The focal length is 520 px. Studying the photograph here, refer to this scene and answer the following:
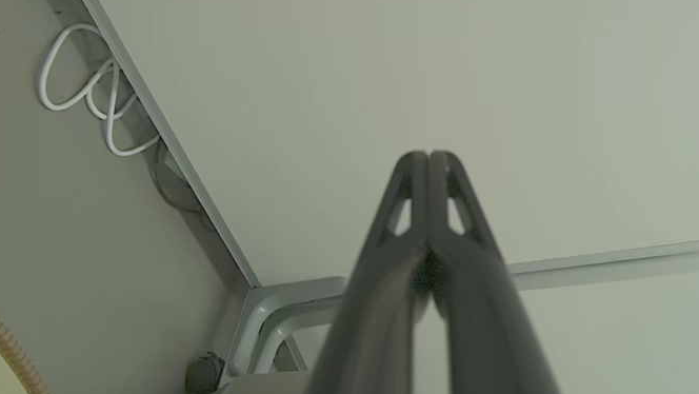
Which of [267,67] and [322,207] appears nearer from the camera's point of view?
[267,67]

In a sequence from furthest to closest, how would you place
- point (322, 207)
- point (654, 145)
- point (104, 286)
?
point (322, 207)
point (104, 286)
point (654, 145)

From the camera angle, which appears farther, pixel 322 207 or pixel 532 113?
pixel 322 207

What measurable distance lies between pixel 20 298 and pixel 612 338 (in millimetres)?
943

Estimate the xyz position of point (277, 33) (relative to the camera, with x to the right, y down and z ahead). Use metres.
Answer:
(-0.092, -0.209, 0.661)

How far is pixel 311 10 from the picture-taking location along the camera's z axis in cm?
63.4

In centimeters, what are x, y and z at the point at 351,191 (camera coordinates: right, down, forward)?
(0.3, -1.1, 82.0)

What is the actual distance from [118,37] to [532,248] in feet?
2.247

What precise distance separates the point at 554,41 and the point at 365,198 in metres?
0.372

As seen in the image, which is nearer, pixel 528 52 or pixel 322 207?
pixel 528 52

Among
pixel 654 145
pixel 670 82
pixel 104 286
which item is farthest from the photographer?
pixel 104 286

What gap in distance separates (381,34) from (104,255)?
1.558 ft

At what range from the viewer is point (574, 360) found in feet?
3.392

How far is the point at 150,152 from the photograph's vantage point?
0.870 metres

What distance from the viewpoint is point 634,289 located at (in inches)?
34.66

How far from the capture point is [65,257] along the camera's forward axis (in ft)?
2.312

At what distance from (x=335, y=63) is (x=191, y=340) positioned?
52.9 cm

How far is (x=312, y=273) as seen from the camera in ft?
3.143

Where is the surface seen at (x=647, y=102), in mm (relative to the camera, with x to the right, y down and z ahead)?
(404, -125, 641)

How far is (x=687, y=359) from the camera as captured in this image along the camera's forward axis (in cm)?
98.3

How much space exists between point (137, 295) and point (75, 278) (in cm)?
11.7

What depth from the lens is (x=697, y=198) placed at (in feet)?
2.404

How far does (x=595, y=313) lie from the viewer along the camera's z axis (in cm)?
93.7
